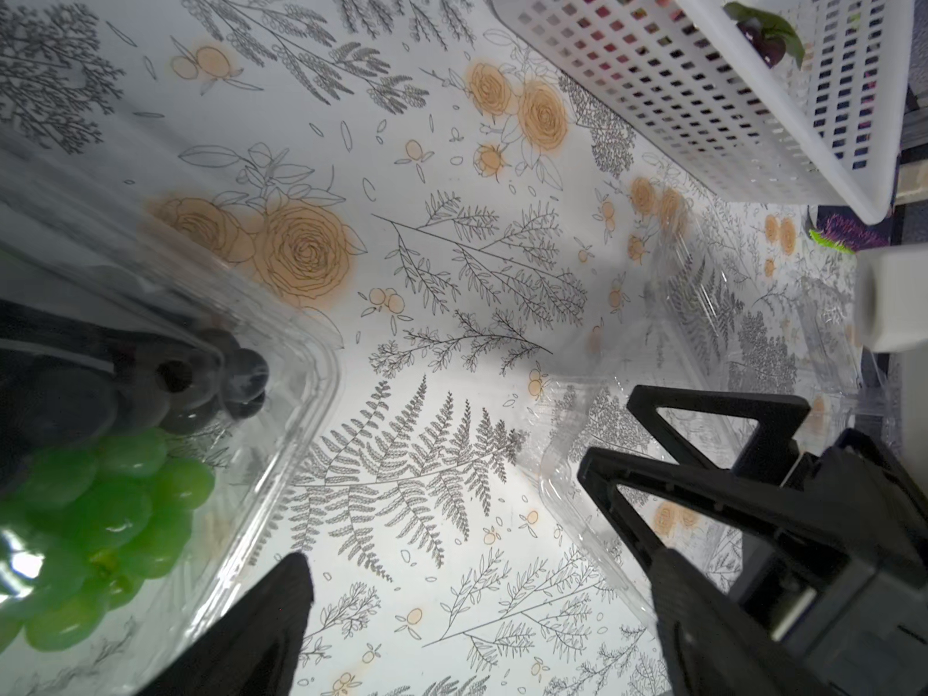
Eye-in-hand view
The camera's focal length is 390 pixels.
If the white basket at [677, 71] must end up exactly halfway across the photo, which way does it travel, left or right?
left

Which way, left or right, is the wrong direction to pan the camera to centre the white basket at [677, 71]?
left

